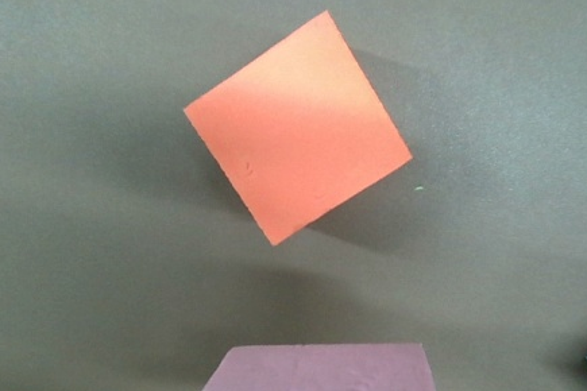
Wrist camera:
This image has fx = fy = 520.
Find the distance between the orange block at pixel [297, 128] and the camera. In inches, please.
About 7.3 in
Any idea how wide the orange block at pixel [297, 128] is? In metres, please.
About 0.060 m
